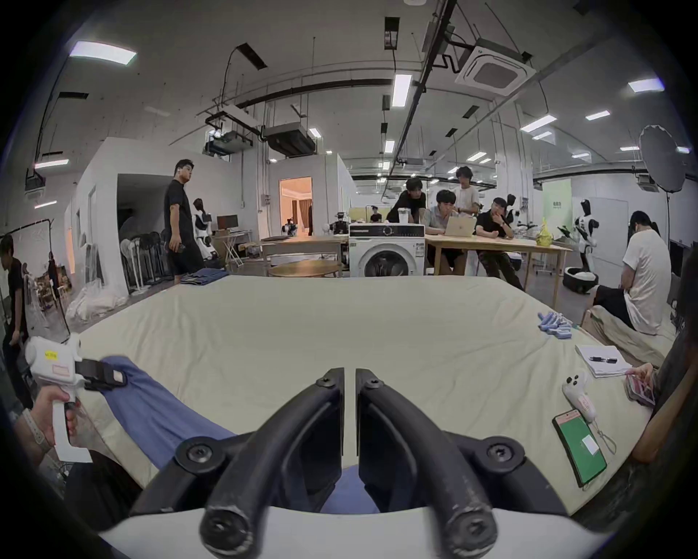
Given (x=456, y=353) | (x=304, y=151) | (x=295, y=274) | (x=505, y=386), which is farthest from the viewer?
(x=304, y=151)

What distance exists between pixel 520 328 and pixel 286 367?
0.681m

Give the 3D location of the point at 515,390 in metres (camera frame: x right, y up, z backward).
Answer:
(0.331, -0.219, -0.284)

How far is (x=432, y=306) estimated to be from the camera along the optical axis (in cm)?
72.0

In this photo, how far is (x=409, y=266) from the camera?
1565mm

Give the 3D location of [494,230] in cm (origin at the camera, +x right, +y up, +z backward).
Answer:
(168.5, 57.2, -197.0)

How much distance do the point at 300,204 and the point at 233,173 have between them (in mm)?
2477

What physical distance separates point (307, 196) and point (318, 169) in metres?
0.997

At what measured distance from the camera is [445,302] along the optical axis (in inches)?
29.37

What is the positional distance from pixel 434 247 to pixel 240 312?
154.6cm

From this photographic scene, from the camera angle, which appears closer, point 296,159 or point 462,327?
point 462,327

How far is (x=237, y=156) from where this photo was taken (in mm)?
5130

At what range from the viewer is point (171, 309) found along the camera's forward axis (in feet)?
2.178

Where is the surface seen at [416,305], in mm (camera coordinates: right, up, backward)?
(247, -95, -732)

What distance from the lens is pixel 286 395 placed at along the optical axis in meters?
0.339

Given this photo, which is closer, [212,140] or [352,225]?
[352,225]

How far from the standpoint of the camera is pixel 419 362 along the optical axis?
42.3cm

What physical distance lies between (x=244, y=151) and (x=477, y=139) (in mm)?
7853

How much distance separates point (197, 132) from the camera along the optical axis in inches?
145.16

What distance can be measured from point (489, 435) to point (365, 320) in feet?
1.549

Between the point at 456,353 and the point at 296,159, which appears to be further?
the point at 296,159

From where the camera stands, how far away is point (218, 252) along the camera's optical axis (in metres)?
4.217

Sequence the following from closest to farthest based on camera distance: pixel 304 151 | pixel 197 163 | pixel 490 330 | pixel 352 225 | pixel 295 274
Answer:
pixel 490 330
pixel 352 225
pixel 295 274
pixel 197 163
pixel 304 151
